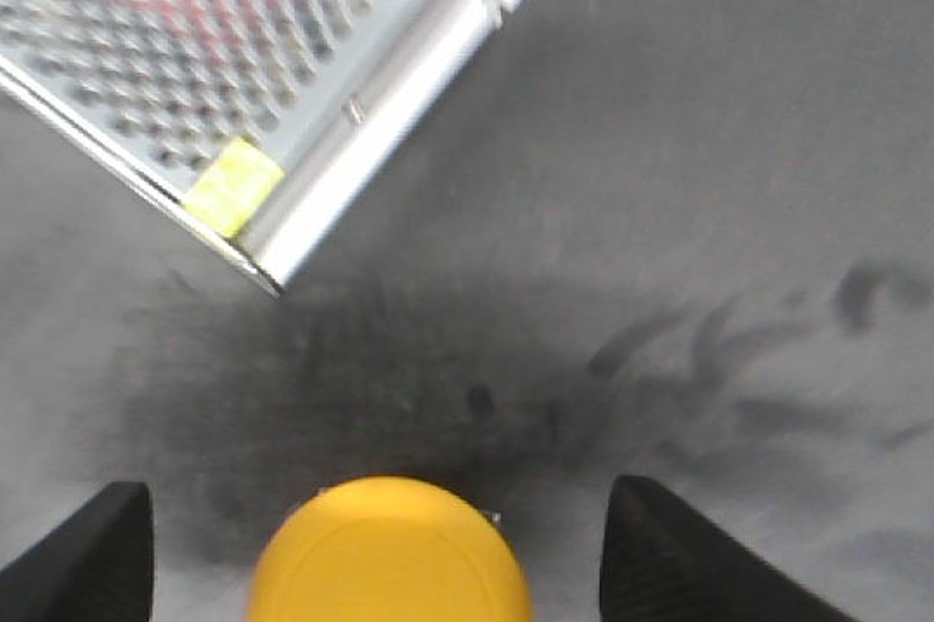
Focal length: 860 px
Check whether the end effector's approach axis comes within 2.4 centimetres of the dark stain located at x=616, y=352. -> No
